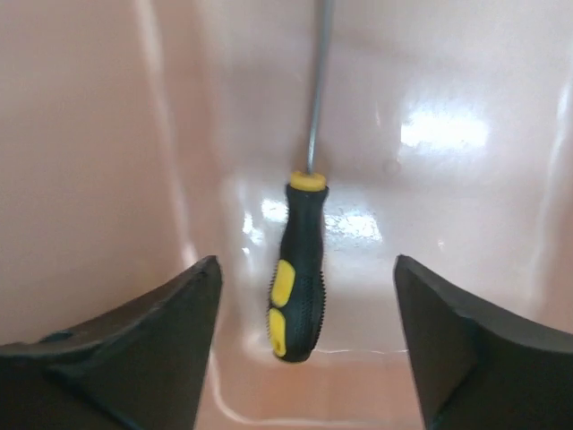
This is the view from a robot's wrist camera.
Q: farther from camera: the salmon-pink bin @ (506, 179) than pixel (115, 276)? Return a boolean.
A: true
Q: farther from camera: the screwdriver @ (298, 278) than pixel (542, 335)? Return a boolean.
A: true
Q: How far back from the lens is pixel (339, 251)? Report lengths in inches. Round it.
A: Around 8 in.
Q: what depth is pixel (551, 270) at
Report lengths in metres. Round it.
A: Approximately 0.19 m.
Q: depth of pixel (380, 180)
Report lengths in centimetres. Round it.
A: 18 cm from the camera.
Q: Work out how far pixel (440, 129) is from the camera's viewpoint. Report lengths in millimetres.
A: 169 mm, roughly.
